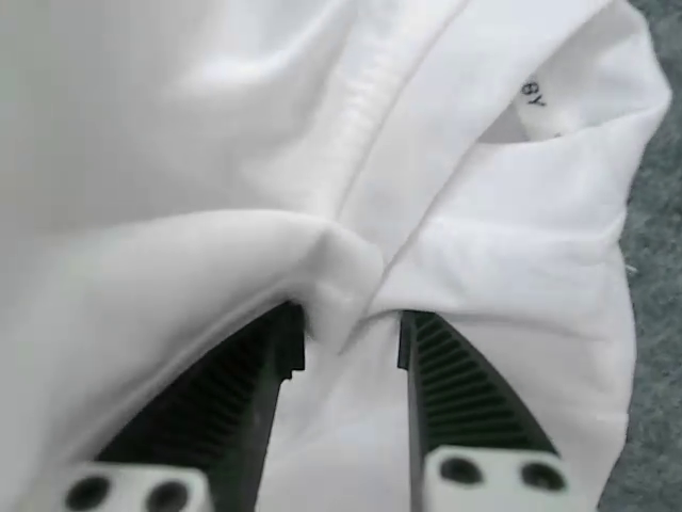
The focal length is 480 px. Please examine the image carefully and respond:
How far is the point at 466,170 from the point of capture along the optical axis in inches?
5.46

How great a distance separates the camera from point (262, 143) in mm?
134

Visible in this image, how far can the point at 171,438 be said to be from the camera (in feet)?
0.306

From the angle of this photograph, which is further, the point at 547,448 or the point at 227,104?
the point at 227,104

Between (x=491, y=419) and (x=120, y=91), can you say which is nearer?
(x=491, y=419)

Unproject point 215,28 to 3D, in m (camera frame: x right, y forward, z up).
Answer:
(-0.030, 0.124, 0.057)

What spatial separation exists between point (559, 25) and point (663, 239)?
2.24 inches

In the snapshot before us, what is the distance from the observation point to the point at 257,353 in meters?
0.120

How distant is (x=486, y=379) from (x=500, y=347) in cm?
4.1

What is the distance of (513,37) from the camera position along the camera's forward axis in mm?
120

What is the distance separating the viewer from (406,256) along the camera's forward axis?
0.471 feet

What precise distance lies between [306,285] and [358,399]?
43 millimetres

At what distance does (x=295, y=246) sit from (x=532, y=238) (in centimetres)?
6.6

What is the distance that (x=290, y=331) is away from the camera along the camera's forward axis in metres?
0.135

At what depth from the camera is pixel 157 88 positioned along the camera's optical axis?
0.127 metres

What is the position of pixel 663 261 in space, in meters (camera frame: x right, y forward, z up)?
(0.080, 0.118, -0.003)
